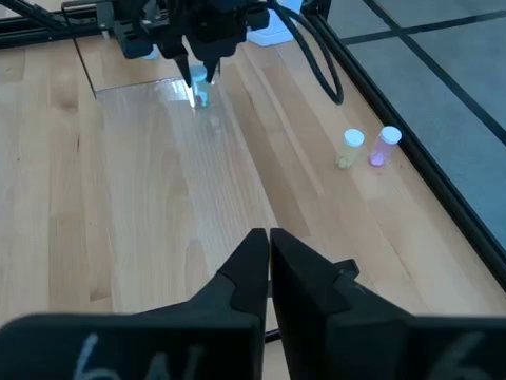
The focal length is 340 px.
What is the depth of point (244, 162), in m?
0.458
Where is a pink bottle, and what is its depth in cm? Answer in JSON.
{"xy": [390, 135], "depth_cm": 46.7}
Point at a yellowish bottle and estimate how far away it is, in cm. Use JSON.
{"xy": [352, 137], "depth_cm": 46.4}
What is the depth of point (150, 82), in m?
0.547
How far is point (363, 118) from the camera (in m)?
0.568
